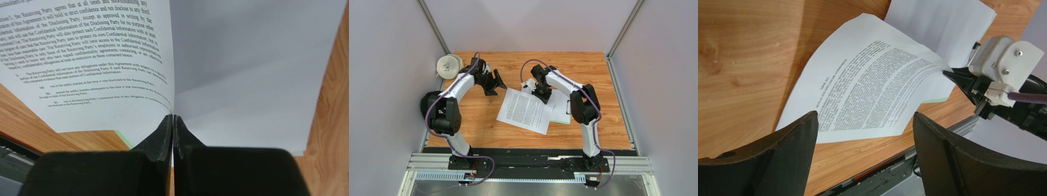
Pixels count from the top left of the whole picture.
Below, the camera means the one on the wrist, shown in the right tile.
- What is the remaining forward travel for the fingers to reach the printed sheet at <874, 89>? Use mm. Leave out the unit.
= 129
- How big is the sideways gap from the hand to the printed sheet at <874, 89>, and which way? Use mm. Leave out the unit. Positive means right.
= 13
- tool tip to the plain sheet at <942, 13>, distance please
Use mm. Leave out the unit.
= 257
